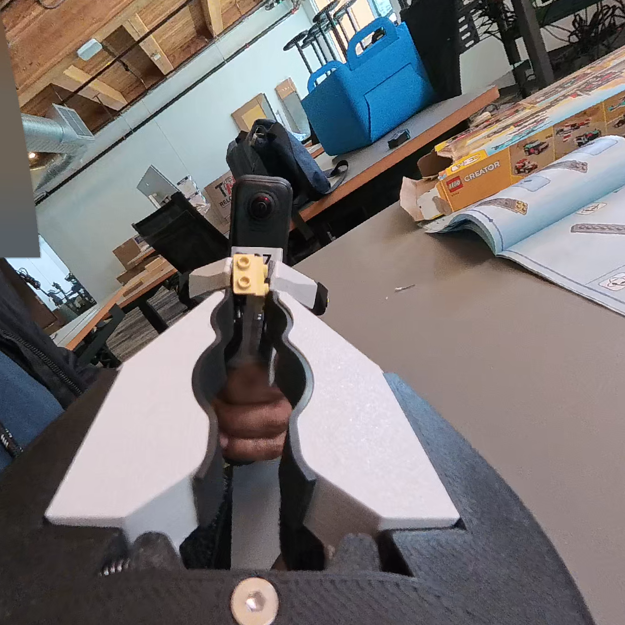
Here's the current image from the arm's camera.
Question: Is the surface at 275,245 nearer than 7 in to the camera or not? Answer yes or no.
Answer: no

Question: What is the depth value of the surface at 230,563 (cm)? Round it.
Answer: I'd estimate 25 cm.

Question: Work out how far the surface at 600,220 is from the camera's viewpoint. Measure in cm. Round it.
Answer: Estimated at 35 cm.

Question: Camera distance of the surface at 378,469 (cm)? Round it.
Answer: 7 cm, roughly.

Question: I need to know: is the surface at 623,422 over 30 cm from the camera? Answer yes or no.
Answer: no

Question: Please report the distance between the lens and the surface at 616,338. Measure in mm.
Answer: 256 mm, roughly.

